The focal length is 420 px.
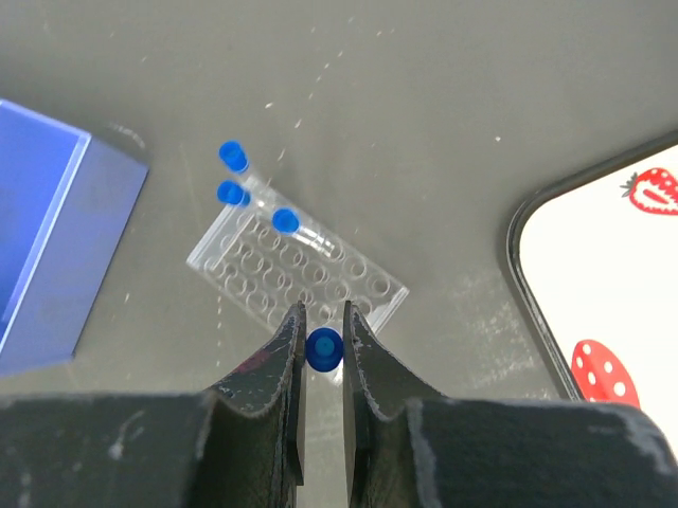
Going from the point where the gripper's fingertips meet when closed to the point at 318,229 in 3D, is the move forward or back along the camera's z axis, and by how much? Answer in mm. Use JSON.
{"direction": "forward", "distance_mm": 158}

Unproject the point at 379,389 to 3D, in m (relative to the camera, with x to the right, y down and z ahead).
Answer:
(0.008, 0.025, 0.077)

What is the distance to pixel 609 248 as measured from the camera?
0.886 feet

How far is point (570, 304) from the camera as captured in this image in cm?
26.9

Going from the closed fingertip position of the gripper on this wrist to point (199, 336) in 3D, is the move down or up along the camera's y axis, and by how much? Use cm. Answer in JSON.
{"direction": "down", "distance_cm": 3.9}

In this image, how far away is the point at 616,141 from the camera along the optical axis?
280 millimetres

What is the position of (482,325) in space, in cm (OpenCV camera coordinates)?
(9.8, 4.6, 28.3)

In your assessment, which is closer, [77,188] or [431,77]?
[77,188]

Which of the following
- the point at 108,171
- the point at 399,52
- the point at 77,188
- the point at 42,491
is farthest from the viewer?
the point at 399,52

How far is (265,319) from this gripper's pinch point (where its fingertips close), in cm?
16.7

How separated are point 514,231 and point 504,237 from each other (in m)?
0.014

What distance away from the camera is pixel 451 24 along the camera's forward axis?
0.305 meters

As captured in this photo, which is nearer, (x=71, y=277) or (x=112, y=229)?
(x=71, y=277)

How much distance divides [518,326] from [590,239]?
7.4cm

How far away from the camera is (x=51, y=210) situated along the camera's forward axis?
1.101 ft

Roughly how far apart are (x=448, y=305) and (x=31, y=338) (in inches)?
11.19

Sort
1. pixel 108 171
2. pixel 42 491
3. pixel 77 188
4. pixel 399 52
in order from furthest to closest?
pixel 399 52, pixel 108 171, pixel 77 188, pixel 42 491

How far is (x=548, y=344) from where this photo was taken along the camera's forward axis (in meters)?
0.266

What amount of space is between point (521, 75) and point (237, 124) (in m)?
0.214

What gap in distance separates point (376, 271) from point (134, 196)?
7.82 inches

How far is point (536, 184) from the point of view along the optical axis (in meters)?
0.286

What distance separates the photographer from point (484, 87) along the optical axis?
0.297 metres

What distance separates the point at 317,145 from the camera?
0.313 m

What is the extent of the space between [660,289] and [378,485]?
286 millimetres

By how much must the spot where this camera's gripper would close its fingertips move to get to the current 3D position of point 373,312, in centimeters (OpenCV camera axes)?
(2.8, 1.9, 14.5)

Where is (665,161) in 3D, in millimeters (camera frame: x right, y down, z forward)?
(215, -63, 270)
